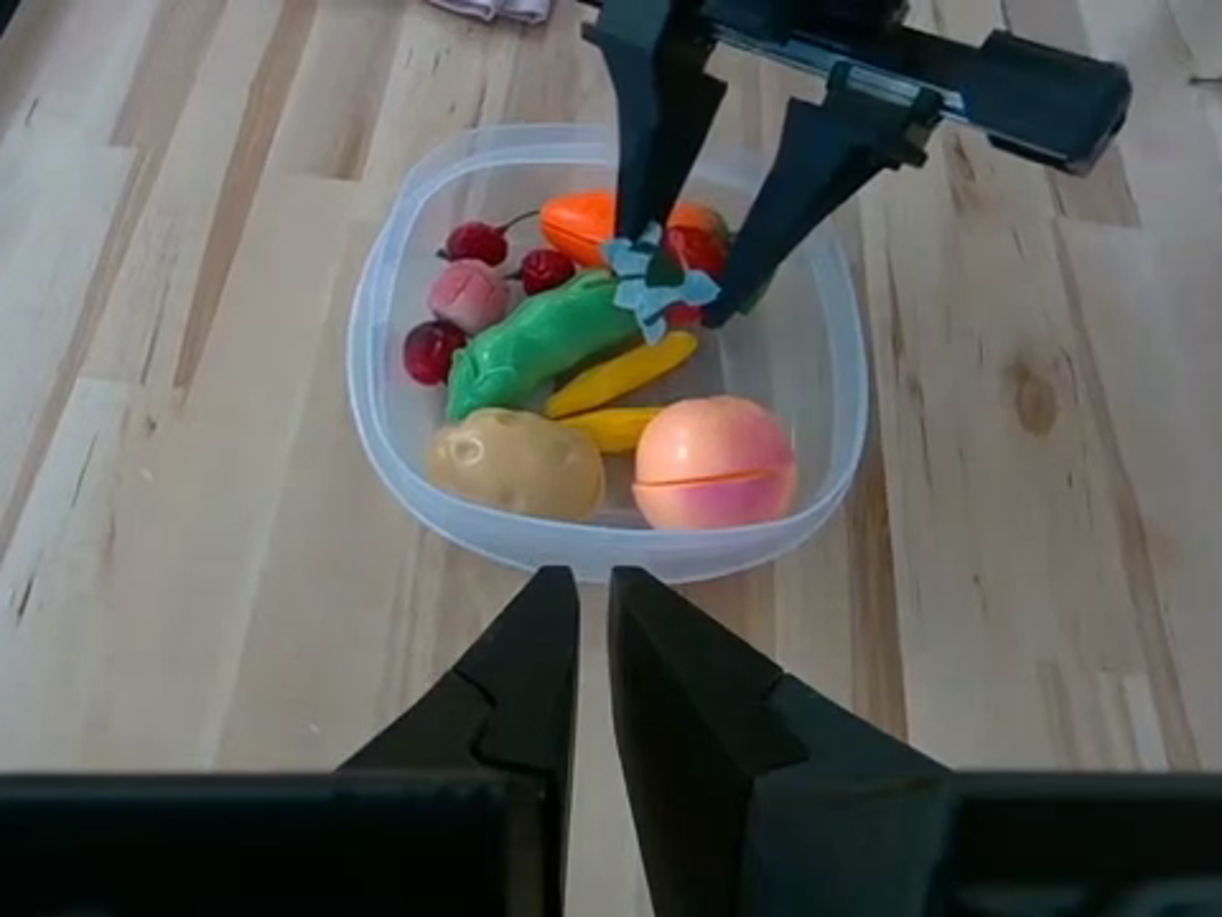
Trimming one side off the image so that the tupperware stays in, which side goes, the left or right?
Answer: left
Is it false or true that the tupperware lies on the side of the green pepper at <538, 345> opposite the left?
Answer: true
